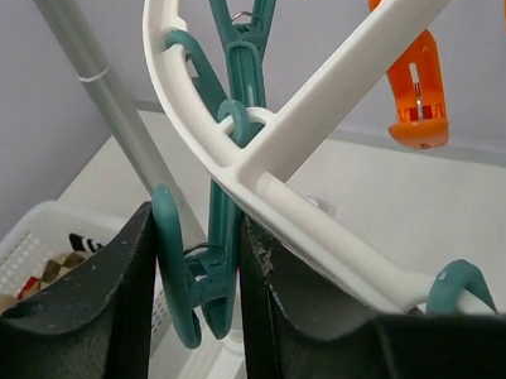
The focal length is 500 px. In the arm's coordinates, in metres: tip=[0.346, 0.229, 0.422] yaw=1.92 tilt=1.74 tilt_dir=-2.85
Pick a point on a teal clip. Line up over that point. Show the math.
Teal clip: at (443, 303)
Where the gripper would land: below the image
Offset right in the image ≈ 0.055 m
Offset up in the image ≈ -0.044 m, ignoring height (the point only appears above the landing spot because of the viewpoint)
Image right, in the arm's axes = (cos(yaw), sin(yaw)) = (cos(1.92), sin(1.92)) = (-0.342, 0.940)
Image up, in the arm's axes = (-sin(yaw), cos(yaw)) = (-0.940, -0.342)
Move = offset right × image right + offset up × image up = 0.055 × (-0.342, 0.940) + (-0.044) × (-0.940, -0.342) = (0.023, 0.067) m
Target = tip + move = (0.346, 0.229) + (0.023, 0.067) = (0.369, 0.296) m
Distance to move = √(0.023² + 0.067²) = 0.071 m
Lined up already (within 0.02 m)? 0.071 ≥ 0.02, so no
